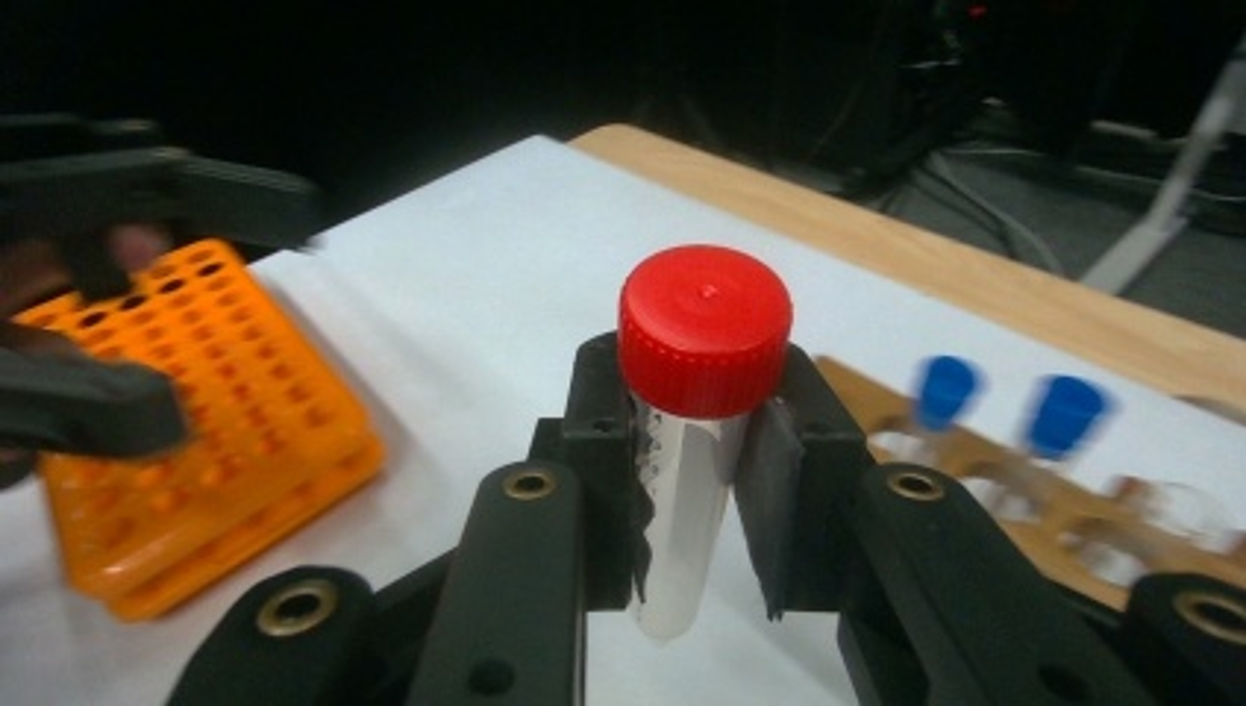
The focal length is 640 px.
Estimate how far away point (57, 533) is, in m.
0.259
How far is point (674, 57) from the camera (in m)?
1.530
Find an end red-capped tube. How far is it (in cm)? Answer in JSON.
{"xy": [703, 301], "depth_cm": 7.6}
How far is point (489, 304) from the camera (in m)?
0.429
